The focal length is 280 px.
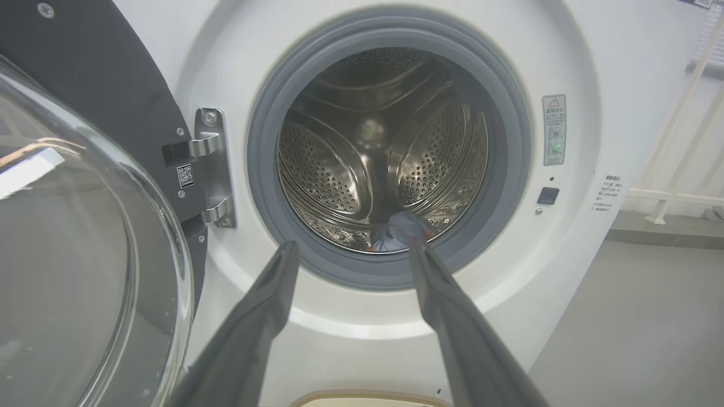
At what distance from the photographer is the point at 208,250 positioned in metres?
0.338

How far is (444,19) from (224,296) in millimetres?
401

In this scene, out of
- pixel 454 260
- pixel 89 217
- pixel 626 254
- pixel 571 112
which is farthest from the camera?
pixel 626 254

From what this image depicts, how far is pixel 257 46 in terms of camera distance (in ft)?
0.840

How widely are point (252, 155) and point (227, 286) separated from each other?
0.582 feet

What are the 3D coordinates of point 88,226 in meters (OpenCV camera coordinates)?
(-0.171, 0.018, 0.171)

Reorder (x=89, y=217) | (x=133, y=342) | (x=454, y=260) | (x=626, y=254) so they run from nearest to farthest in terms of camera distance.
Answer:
(x=89, y=217), (x=133, y=342), (x=454, y=260), (x=626, y=254)

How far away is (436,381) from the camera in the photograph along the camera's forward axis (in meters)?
0.473

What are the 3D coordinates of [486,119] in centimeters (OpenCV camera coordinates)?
(14.4, -8.8, 31.3)

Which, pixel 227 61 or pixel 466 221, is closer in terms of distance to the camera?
pixel 227 61

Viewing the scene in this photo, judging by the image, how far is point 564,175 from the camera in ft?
1.076

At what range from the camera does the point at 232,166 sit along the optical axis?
0.303 meters

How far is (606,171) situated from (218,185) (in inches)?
17.11

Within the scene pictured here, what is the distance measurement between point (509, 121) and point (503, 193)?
0.088 metres

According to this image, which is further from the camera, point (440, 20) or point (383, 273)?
point (383, 273)

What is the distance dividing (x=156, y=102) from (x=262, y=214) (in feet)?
0.520

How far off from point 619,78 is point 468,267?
0.271 m

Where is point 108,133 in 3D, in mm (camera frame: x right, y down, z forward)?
(-157, -41, 170)

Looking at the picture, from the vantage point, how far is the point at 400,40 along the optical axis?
0.847 ft

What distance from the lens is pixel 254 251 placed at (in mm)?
351

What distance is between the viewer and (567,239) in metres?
0.348

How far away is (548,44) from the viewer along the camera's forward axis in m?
0.262

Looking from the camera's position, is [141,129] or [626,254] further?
[626,254]
